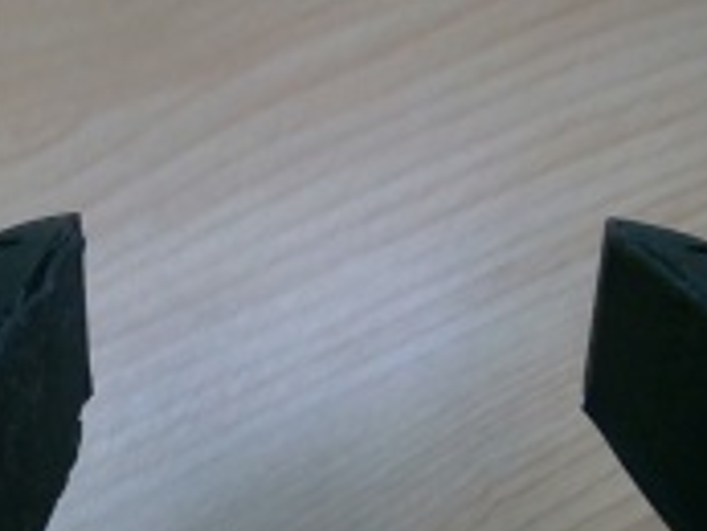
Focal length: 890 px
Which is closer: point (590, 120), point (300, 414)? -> point (300, 414)
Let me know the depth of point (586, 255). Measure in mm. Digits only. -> 176
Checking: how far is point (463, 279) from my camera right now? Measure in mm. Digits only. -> 171
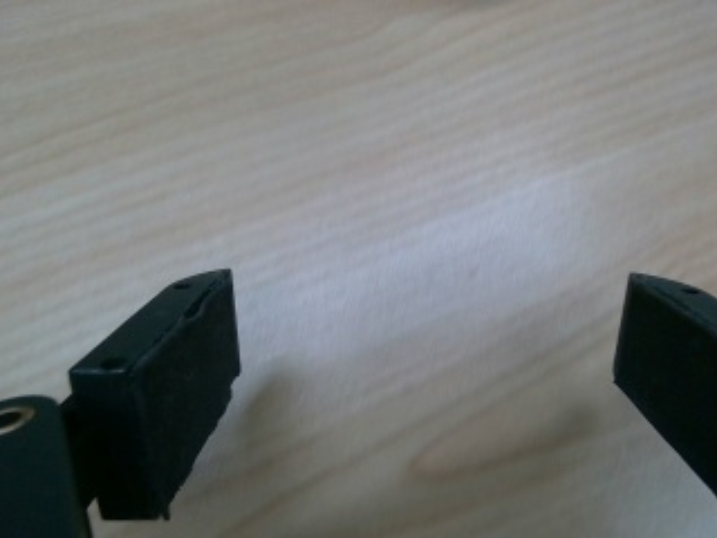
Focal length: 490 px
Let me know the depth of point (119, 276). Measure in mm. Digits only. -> 124
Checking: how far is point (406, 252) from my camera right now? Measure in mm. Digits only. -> 124
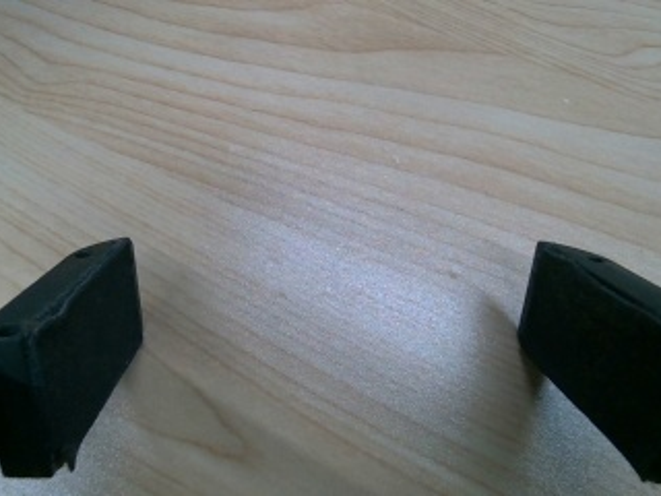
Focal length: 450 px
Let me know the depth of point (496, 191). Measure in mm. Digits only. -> 122
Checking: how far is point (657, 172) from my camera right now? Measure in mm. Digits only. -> 129
